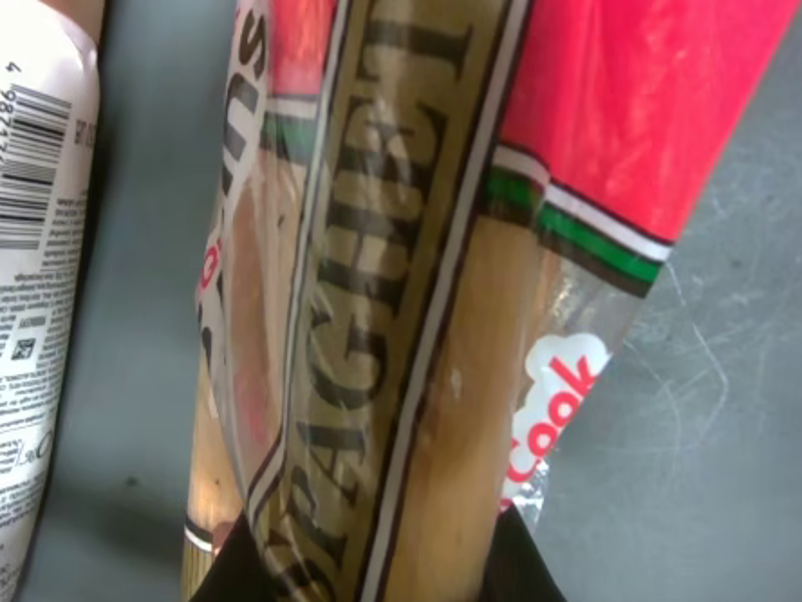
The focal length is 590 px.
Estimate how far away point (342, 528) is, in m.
0.060
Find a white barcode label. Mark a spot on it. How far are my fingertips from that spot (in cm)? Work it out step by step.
Where the fingertips would meet: at (359, 514), depth ≈ 9.5 cm
White barcode label: at (27, 140), depth ≈ 9.5 cm
Ahead = object depth - fingertip depth = 9.5 - 9.5 = 0.0 cm
Right of the fingertips ≈ -5.4 cm
Down from the fingertips ≈ -6.1 cm
Distance = √(ahead² + right² + down²) = √(0.0² + (-5.4)² + (-6.1)²) = 8.1 cm
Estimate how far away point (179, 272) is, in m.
0.125
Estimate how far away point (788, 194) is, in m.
0.100
